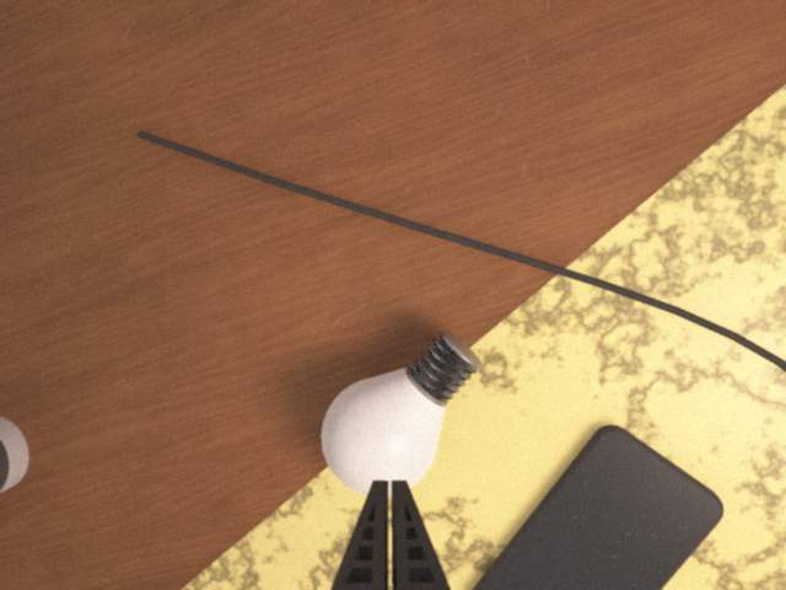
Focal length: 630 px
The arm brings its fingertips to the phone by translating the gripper 4.2 inches right, 3.2 inches down and 4.4 inches forward.
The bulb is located 3.9 inches from the end effector's fingertips.
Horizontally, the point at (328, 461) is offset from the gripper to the left.
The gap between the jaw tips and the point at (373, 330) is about 6.1 inches.
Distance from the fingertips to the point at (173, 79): 10.1 inches.
